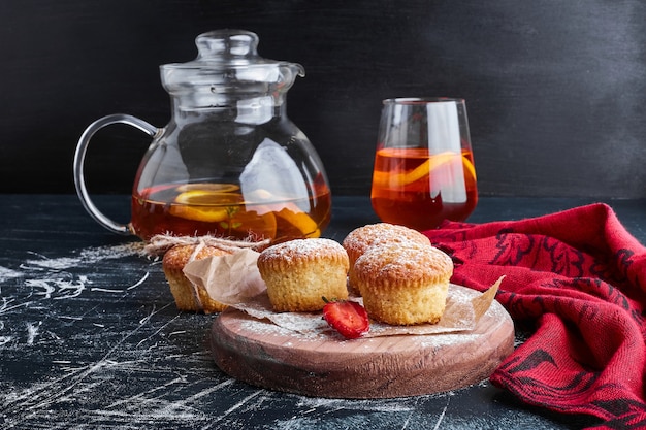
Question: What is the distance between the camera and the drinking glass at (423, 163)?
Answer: About 1106 mm.

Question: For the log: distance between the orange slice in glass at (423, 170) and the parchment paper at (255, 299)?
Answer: Looks like 266 mm.

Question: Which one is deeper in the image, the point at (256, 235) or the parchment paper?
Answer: I'd go with the point at (256, 235).

